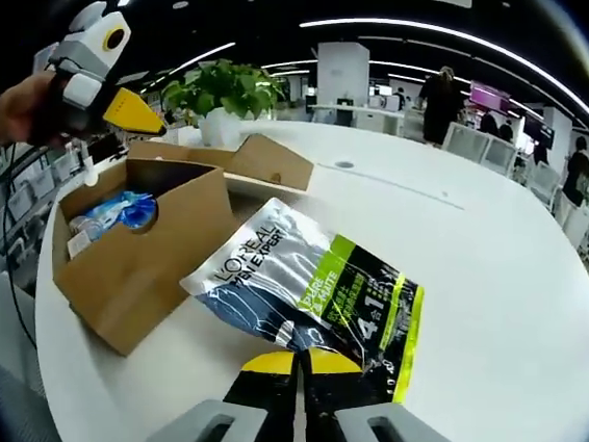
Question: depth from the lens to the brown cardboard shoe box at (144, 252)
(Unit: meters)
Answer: Roughly 0.121 meters.

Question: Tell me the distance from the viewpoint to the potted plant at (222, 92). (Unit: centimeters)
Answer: Roughly 54.5 centimeters.

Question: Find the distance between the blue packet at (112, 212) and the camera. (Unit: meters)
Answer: Roughly 0.246 meters.

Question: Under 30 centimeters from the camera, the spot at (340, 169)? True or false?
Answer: False.

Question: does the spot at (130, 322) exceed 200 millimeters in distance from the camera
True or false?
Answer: False.

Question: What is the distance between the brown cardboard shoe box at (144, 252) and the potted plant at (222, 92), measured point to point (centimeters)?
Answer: Roughly 59.6 centimeters.

